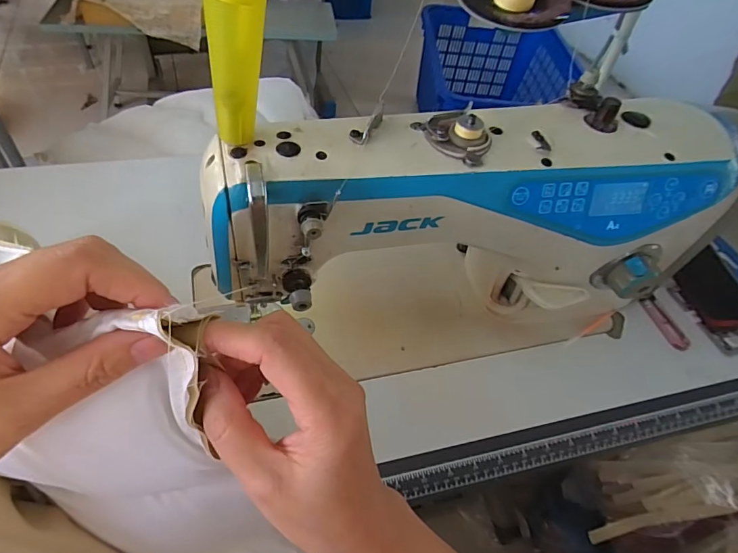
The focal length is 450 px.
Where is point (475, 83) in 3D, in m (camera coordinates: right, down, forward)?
(0.493, -0.910, 2.152)

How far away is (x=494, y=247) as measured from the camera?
39.8 cm

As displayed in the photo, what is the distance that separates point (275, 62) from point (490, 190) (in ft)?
5.42

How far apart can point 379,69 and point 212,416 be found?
235.9 cm

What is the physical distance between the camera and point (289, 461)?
18.8 cm

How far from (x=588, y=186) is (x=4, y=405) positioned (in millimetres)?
392

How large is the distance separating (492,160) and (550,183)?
0.05 m

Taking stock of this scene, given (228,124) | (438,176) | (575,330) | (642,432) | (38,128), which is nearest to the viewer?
(228,124)

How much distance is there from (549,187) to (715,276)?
1.156ft

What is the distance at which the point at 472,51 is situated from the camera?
2.07 m

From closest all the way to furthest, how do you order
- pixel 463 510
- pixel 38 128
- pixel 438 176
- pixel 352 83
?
pixel 438 176
pixel 463 510
pixel 38 128
pixel 352 83

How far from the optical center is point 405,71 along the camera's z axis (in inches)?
80.04

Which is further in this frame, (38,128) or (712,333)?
(38,128)

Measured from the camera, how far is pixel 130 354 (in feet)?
0.55

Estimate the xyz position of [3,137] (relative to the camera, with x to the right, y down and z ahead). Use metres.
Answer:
(-0.914, -0.347, 1.048)

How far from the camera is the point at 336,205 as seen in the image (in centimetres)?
32.2

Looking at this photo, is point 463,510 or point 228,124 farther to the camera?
point 463,510

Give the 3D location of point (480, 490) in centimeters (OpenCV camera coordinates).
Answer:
(24.9, 48.3, 103.3)

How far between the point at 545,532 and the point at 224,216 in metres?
0.96

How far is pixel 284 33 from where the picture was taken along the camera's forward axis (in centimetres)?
168.4

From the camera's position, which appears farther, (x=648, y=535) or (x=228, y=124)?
(x=648, y=535)

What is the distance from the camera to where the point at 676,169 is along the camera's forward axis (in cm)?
38.5

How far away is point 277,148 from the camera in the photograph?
0.32 metres
